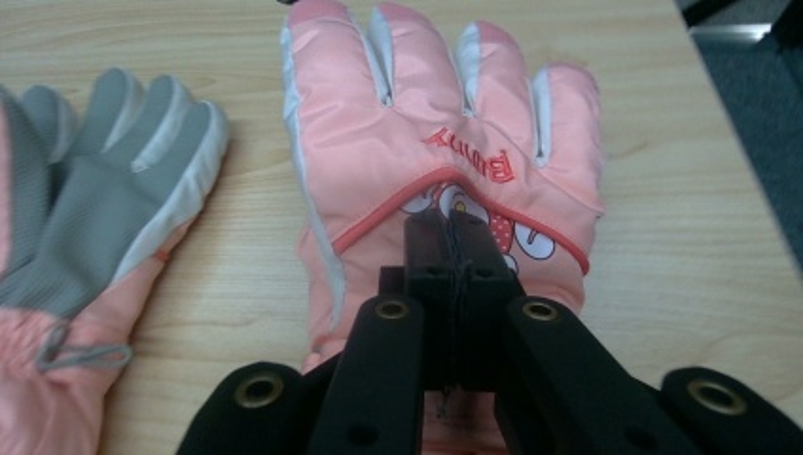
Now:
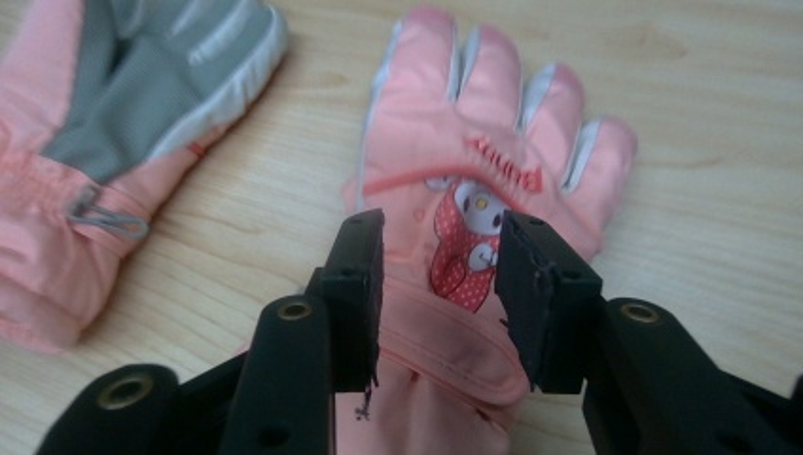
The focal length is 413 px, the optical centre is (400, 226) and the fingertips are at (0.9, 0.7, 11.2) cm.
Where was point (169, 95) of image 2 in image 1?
[122, 208]
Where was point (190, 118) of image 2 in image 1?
[150, 225]
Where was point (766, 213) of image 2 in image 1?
[699, 178]
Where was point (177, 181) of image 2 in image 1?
[147, 294]
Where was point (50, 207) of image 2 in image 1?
[12, 360]
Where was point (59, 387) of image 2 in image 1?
out of view
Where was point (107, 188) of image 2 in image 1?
[76, 322]
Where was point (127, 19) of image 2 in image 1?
[54, 144]
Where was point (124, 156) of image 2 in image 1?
[89, 282]
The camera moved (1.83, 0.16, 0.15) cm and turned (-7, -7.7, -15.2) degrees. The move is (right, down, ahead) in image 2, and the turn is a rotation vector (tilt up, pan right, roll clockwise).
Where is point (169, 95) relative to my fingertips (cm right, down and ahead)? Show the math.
Match in image 1: (122, 208)
Lens distortion: small
Corrected for the turn = (122, 208) rotated by (7, 7.7, 15.2) degrees = (210, 99)
Disparity in x = 210 − 169 = 41 px
Pixels from centre = 210 − 400 = -190 px
Depth = (focal length × move right − pixels from centre × move ahead) ÷ disparity = (413 × 1.83 − (-190) × 0.15) ÷ 41 = (755.79 − (-28.5)) ÷ 41 = 784.29 ÷ 41 = 19.1 cm
Right of the camera = (x − centre x) × depth ÷ focal length = (169 − 400) × 19.1 ÷ 413 = -10.7 cm
Down from the camera = (y − centre y) × depth ÷ focal length = (95 − 226) × 19.1 ÷ 413 = -6.1 cm
From the fingertips = (right, down, depth) − fingertips = (-10.7, -6.1, 19.1) − (0.9, 0.7, 11.2) = (-11.6, -6.8, 7.9) cm
Would the fingertips close on that exact spot? no
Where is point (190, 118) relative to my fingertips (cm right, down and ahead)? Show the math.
Match in image 1: (150, 225)
Lens distortion: small
Corrected for the turn = (150, 225) rotated by (7, 7.7, 15.2) degrees = (231, 121)
Disparity in x = 231 − 190 = 41 px
Pixels from centre = 231 − 400 = -169 px
Depth = (focal length × move right − pixels from centre × move ahead) ÷ disparity = (413 × 1.83 − (-169) × 0.15) ÷ 41 = (755.79 − (-25.35)) ÷ 41 = 781.14 ÷ 41 = 19.1 cm
Right of the camera = (x − centre x) × depth ÷ focal length = (190 − 400) × 19.1 ÷ 413 = -9.7 cm
Down from the camera = (y − centre y) × depth ÷ focal length = (118 − 226) × 19.1 ÷ 413 = -5.0 cm
From the fingertips = (right, down, depth) − fingertips = (-9.7, -5.0, 19.1) − (0.9, 0.7, 11.2) = (-10.6, -5.7, 7.9) cm
Would the fingertips close on that exact spot? no
